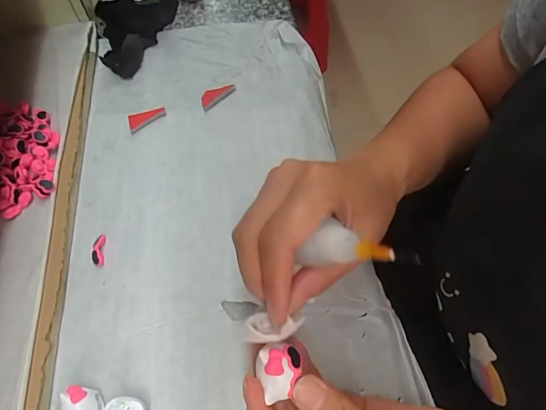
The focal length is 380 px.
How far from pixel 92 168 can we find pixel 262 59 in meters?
0.19

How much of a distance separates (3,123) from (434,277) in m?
0.35

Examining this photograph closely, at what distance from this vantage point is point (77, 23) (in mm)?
349

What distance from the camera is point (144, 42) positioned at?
0.37 m

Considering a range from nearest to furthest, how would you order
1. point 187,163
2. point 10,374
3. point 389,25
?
point 10,374 → point 187,163 → point 389,25

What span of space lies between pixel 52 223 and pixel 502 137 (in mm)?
293

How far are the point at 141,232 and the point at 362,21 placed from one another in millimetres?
1592

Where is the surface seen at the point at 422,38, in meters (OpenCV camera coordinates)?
(0.721, -0.808, 1.829)

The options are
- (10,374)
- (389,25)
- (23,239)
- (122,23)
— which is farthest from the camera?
(389,25)

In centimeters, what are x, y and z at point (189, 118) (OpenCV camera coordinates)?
(-7.5, -7.8, 33.2)

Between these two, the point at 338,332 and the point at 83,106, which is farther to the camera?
the point at 83,106

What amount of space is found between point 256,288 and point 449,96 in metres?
0.23

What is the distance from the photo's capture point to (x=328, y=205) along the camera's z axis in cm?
17.4

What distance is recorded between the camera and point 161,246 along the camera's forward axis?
273 millimetres

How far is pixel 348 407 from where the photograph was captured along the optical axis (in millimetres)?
178

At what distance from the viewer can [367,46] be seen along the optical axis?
165.6cm

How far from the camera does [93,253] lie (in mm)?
264

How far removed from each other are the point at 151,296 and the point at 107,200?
86 millimetres

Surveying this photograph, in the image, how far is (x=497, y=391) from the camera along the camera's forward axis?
0.24 meters

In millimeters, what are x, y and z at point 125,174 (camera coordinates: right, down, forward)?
(-118, -24, 297)

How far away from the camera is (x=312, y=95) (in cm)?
35.4

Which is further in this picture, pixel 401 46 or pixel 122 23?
pixel 401 46
